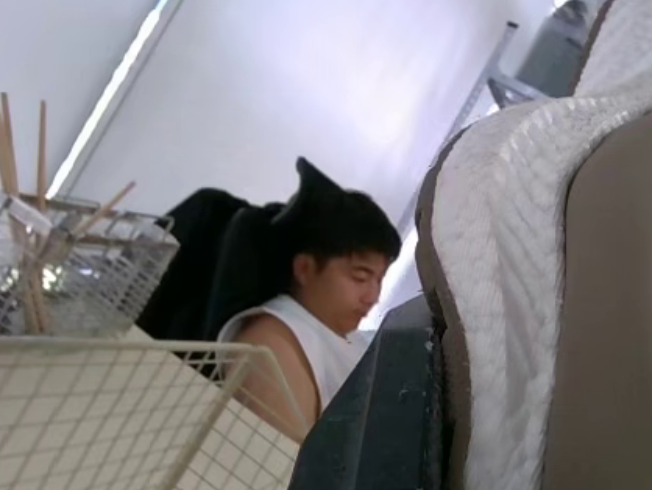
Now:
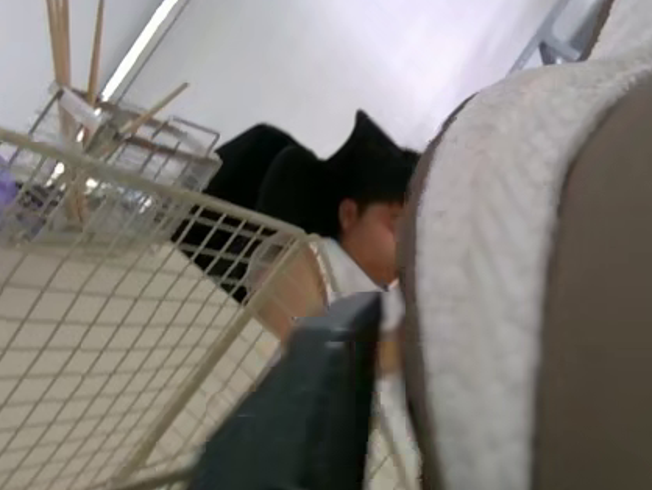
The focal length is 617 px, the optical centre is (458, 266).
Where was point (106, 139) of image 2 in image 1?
[59, 242]
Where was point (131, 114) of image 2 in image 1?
[83, 210]
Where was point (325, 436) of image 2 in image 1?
on the gripper
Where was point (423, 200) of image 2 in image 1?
moved
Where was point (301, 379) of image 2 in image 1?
on the gripper
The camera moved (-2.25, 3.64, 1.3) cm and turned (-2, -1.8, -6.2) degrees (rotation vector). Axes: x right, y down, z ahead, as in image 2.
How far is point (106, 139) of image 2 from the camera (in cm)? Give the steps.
In image 1: (59, 242)
Lens distortion: small
Without the rotation = (59, 242) rotated by (2, 1.8, 6.2) degrees = (91, 180)
Disparity in y = 180 - 139 = 41 px
Pixels from centre = 180 - 266 = -86 px
Depth = (focal length * move down - pixels from centre * move ahead) / disparity = (617 * 3.64 - (-86) * 1.3) / 41 = (2245.88 - (-111.8)) / 41 = 2357.68 / 41 = 57.5 cm
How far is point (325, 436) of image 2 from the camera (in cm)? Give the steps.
In image 1: it moves with the camera, so can't triangulate
Estimated depth: about 6.4 cm
